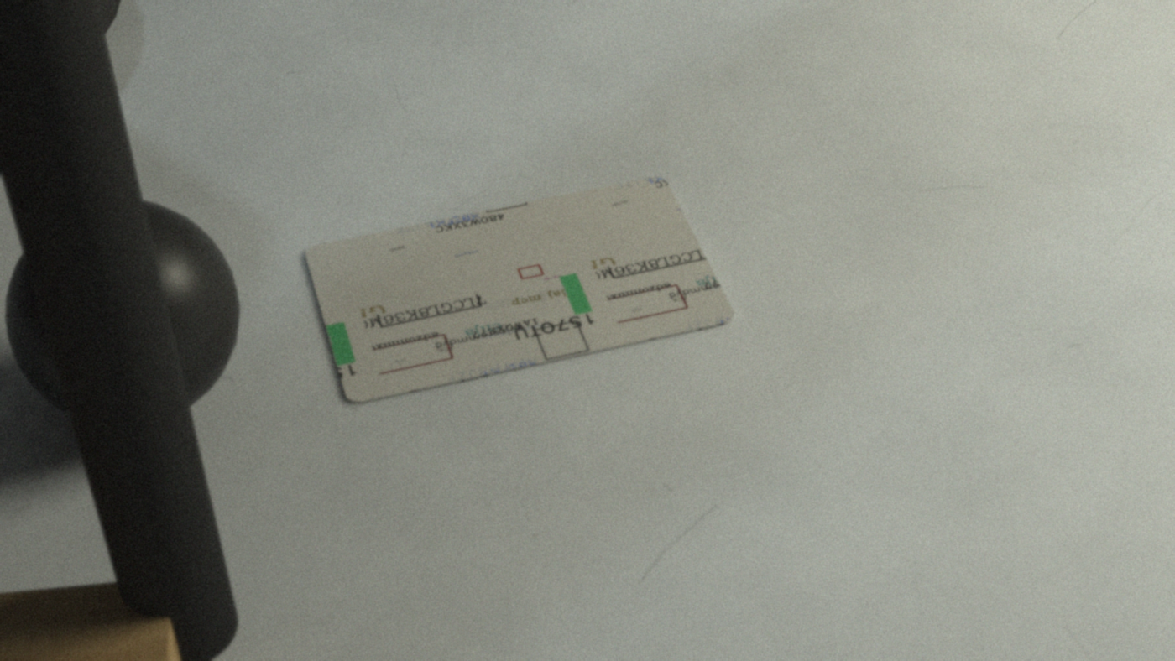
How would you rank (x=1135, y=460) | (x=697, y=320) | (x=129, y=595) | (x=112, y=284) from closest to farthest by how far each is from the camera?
(x=112, y=284) → (x=129, y=595) → (x=1135, y=460) → (x=697, y=320)

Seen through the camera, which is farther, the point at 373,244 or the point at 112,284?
the point at 373,244

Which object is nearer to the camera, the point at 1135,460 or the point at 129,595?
the point at 129,595

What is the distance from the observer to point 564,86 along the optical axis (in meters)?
0.51

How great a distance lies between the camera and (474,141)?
49.8 cm

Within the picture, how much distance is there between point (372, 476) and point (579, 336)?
58 millimetres

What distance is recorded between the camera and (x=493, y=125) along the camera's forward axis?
502 mm

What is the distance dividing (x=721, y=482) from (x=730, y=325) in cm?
4.7

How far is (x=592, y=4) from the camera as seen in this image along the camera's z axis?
54.1 centimetres

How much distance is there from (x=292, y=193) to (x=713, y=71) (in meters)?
0.11

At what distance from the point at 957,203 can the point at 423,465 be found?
14.3 centimetres

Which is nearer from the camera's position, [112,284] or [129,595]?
[112,284]

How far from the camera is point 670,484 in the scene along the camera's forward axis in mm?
411

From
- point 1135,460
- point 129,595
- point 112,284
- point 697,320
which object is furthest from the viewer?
point 697,320

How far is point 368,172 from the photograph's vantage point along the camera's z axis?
490 mm

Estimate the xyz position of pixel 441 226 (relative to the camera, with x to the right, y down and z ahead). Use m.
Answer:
(-0.034, -0.024, 0.472)

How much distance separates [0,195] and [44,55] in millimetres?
209

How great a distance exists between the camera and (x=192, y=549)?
1.188 ft

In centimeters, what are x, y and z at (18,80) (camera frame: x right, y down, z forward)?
(-8.1, -3.5, 29.1)

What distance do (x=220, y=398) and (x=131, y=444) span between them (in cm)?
9.3

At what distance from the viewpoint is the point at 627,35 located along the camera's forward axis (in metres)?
0.53

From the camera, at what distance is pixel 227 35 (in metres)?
0.54

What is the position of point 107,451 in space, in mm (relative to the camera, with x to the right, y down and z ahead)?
(-80, 20, 342)
